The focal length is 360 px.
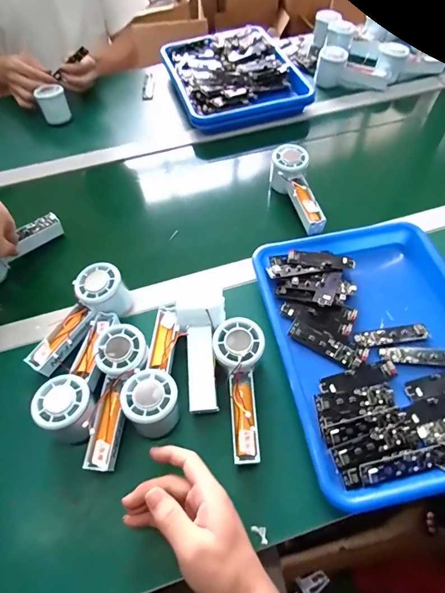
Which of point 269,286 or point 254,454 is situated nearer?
point 254,454

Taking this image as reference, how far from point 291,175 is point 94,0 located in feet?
2.457

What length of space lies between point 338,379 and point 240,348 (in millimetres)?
129

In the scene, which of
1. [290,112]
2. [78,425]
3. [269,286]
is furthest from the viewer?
[290,112]

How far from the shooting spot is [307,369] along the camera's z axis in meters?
0.438

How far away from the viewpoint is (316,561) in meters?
0.639

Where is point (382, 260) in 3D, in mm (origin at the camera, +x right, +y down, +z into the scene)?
(234, -53, 530)

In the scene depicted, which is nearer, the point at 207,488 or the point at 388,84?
the point at 207,488

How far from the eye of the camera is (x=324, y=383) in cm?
42.8

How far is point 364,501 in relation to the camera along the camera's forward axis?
352 millimetres

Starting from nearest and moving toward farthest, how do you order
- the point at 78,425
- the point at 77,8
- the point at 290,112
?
the point at 78,425 < the point at 290,112 < the point at 77,8

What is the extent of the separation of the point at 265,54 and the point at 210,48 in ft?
0.441

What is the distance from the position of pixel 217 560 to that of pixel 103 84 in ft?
3.007

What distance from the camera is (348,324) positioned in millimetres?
461

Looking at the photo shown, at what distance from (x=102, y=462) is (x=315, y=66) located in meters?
0.892

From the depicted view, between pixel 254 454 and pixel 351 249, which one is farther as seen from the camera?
pixel 351 249

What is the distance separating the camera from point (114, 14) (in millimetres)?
942

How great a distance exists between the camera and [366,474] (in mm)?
369

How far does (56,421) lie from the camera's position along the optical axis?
365 mm

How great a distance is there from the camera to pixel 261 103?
27.75 inches

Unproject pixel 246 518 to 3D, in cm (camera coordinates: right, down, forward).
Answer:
(2.4, 22.5, 36.9)

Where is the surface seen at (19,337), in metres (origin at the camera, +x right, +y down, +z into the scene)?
(-0.283, 0.057, 0.506)
